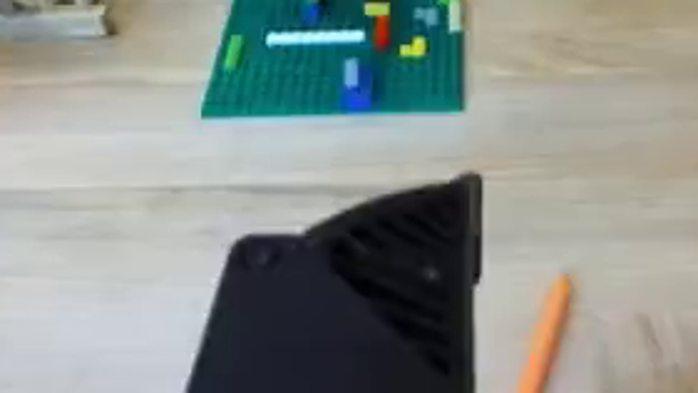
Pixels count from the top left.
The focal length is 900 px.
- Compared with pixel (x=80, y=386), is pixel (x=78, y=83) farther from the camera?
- Yes
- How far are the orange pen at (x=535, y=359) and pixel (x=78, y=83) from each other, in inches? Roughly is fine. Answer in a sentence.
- The direct distance between the orange pen at (x=535, y=359) and pixel (x=78, y=83) works out to 14 in.
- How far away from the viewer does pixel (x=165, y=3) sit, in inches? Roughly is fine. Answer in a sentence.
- The distance from the camera to pixel (x=165, y=3) is 26 in.
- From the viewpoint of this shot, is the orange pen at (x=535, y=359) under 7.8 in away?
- No
